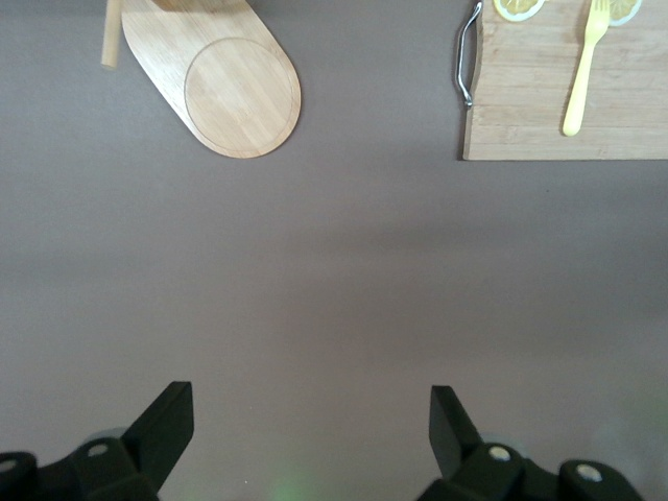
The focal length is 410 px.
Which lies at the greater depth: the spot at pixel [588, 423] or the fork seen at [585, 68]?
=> The spot at pixel [588, 423].
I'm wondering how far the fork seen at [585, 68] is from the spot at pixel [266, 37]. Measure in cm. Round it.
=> Approx. 37 cm.
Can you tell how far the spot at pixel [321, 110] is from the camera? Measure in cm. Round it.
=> Approx. 48 cm.
